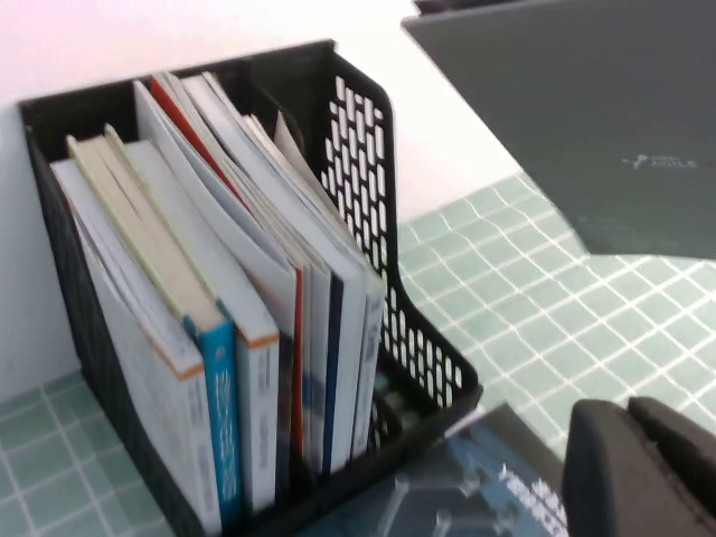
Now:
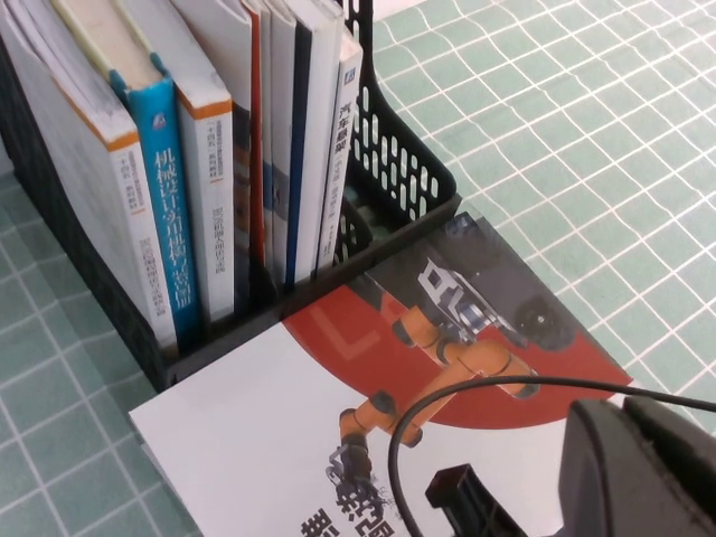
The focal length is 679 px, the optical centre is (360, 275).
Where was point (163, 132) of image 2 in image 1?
[223, 359]
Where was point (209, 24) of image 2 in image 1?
[263, 273]
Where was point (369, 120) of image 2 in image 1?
[397, 315]
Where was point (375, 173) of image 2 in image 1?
[404, 362]
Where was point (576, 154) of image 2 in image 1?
[592, 338]
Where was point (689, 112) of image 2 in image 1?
[697, 295]
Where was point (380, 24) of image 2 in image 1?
[406, 227]
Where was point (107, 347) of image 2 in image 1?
[156, 536]
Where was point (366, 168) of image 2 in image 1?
[395, 357]
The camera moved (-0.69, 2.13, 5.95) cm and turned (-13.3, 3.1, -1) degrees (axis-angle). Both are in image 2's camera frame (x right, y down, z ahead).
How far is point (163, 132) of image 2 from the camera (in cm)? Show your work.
In image 1: (223, 359)
Lens distortion: small
Without the rotation = (223, 359) rotated by (13.3, -3.1, 1) degrees = (184, 198)
Parallax in y = 198 - 132 = 66 px
Pixels from centre = 198 - 275 = -77 px
Depth = (focal length × move down - pixels from centre × move ahead) / parallax = (679 × 2.13 - (-77) × 5.95) / 66 = (1446.27 - (-458.15)) / 66 = 1904.42 / 66 = 28.9 cm
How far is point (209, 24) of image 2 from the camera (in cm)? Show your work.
In image 1: (263, 273)
Lens distortion: small
Without the rotation = (263, 273) rotated by (13.3, -3.1, 1) degrees = (223, 109)
Parallax in y = 109 - 24 = 85 px
Pixels from centre = 109 - 275 = -166 px
Depth = (focal length × move down - pixels from centre × move ahead) / parallax = (679 × 2.13 - (-166) × 5.95) / 85 = (1446.27 - (-987.7)) / 85 = 2433.97 / 85 = 28.6 cm
